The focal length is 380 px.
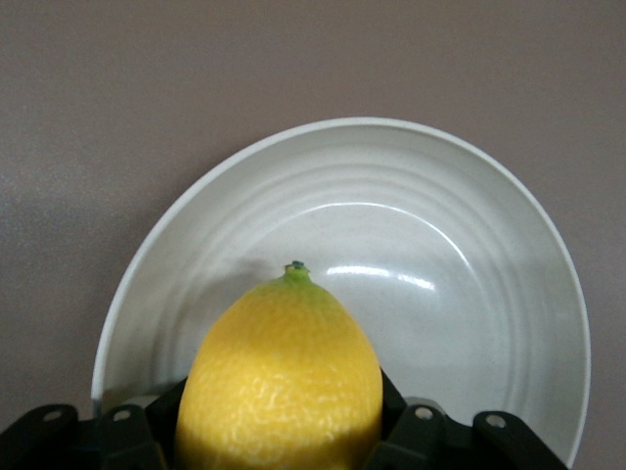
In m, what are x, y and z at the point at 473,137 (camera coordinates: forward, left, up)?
(0.181, -0.076, 0.049)

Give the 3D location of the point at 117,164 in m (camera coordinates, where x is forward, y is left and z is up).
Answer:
(0.141, 0.074, 0.028)

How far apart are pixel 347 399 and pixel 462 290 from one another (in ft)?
0.301

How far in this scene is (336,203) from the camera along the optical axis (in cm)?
14.9

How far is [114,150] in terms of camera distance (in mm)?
140

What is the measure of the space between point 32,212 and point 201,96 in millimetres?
74

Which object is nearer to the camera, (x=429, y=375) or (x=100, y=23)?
(x=100, y=23)

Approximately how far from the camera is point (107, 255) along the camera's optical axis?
14.0 centimetres

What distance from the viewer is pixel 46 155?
0.135 metres

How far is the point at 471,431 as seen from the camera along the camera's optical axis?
103 millimetres

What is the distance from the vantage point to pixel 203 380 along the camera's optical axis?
99mm

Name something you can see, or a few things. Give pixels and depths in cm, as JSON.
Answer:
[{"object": "plate", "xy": [469, 323], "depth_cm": 16.8}, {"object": "lemon", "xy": [284, 378], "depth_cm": 9.3}]

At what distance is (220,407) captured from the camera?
0.092 meters

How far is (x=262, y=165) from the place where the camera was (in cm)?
13.4

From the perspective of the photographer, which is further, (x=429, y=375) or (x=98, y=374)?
(x=429, y=375)

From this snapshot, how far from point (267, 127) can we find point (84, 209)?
76 mm

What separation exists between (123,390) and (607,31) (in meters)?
0.286

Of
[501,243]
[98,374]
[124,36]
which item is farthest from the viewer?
[501,243]
